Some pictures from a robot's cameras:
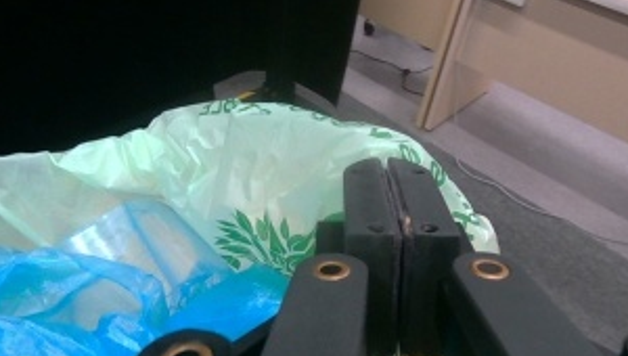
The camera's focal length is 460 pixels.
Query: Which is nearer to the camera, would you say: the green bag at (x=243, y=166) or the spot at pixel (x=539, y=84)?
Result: The green bag at (x=243, y=166)
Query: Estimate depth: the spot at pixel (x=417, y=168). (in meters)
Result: About 0.12 meters
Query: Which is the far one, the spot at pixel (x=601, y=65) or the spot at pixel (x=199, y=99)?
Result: The spot at pixel (x=199, y=99)
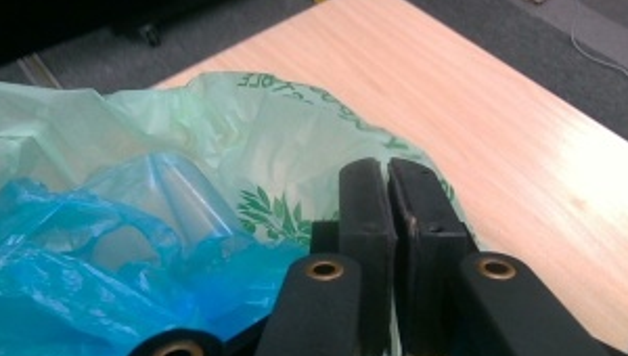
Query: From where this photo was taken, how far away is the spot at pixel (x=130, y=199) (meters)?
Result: About 0.18 meters
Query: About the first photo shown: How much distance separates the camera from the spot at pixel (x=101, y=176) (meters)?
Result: About 0.19 meters
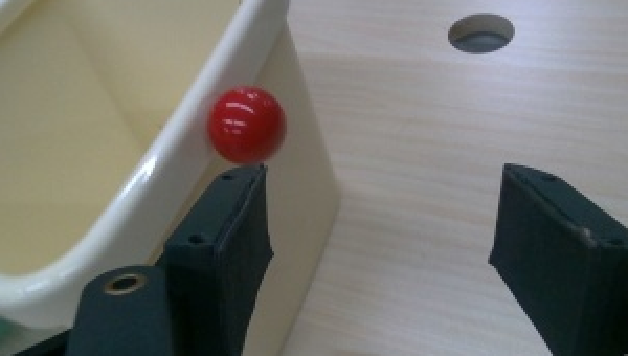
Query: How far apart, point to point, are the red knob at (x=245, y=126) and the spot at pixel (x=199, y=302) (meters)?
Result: About 0.08 meters
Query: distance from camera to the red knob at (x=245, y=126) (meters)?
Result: About 0.14 meters
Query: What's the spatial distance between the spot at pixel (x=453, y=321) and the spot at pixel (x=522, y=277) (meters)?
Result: About 0.15 meters
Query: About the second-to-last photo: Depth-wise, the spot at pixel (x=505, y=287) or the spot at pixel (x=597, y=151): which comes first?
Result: The spot at pixel (x=505, y=287)
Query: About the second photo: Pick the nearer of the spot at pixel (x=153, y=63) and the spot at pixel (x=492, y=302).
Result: The spot at pixel (x=492, y=302)
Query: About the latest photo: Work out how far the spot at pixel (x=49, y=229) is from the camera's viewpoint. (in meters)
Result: About 0.26 meters
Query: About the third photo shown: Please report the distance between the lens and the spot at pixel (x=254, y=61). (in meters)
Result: About 0.17 meters
